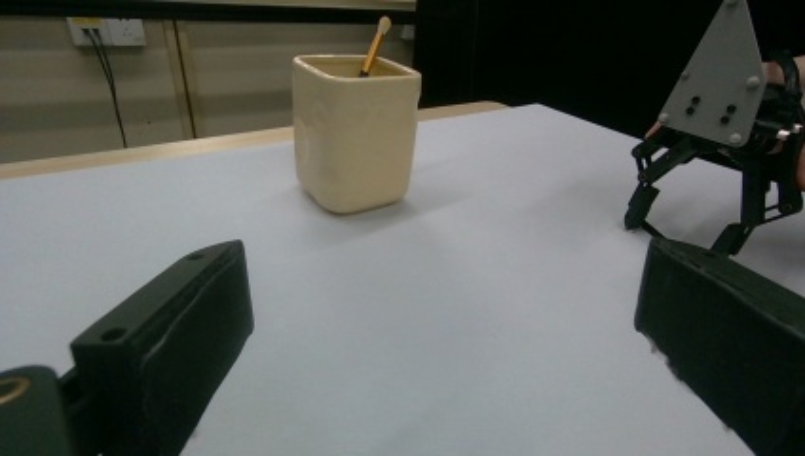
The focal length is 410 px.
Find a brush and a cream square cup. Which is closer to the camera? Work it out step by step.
Brush: at (384, 23), depth ~ 34.4 cm
Cream square cup: at (354, 111), depth ~ 28.3 cm
Compare the depths: 28.3 < 34.4
Answer: cream square cup
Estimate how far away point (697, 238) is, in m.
0.359
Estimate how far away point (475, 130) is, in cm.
55.2
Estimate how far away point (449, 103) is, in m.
1.567
